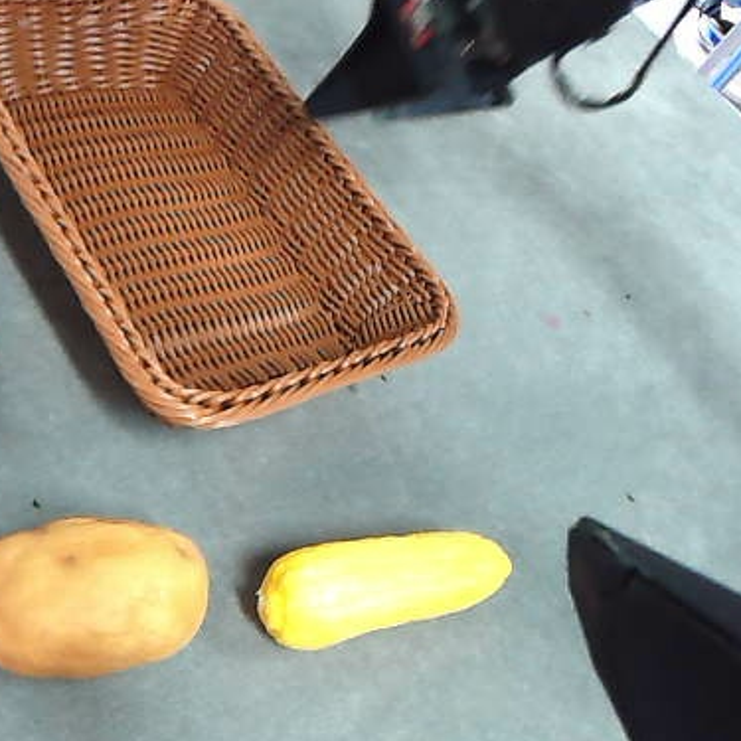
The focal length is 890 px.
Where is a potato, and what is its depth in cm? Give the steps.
Position in the image: (89, 595)
Edge pixels: (88, 516), (88, 676)
Span in pixels = 676 − 516 = 160 px
Physical span ≈ 5.9 cm
Distance = focal length × physical span ÷ span in pixels = 890 × 5.9 ÷ 160 = 32.8 cm
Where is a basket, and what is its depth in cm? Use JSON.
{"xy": [196, 192], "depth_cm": 55.2}
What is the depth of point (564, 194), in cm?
72.0
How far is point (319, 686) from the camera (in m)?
0.396
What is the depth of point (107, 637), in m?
0.325
